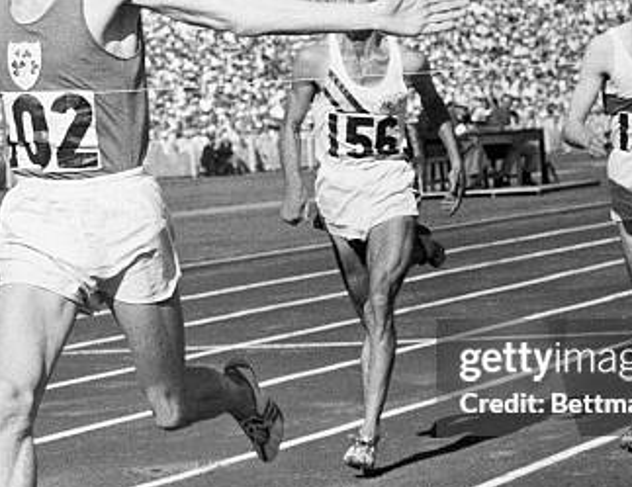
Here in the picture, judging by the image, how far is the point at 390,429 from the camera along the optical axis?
11.1 metres

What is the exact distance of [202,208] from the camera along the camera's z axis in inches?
1296

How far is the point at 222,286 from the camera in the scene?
20289 millimetres

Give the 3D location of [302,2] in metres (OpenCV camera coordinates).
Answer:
(-0.04, -0.64, 6.36)

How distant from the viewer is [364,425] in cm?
990

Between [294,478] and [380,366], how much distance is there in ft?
2.16

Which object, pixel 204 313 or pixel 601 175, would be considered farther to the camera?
pixel 601 175

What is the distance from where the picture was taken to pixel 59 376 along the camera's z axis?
14031 mm

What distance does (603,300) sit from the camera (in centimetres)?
1737

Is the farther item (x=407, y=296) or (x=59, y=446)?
(x=407, y=296)

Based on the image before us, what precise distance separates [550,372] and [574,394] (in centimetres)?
106

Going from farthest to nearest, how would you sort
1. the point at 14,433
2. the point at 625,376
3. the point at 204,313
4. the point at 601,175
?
the point at 601,175 → the point at 204,313 → the point at 625,376 → the point at 14,433

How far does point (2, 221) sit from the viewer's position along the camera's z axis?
6.73 m

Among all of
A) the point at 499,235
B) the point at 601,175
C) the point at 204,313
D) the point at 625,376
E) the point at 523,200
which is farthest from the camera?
the point at 601,175

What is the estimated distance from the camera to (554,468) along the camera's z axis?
9682mm

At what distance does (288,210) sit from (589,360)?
4047mm

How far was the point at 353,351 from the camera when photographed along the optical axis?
14755 millimetres

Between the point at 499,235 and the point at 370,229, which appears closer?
the point at 370,229

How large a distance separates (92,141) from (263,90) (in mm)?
41632

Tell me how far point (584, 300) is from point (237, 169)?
26966 millimetres

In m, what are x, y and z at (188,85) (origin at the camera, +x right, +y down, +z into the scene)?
(-2.52, -3.14, 47.52)

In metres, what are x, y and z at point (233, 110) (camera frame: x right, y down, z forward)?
(-1.63, -2.64, 47.46)

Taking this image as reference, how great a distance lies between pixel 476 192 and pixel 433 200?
5.02 feet
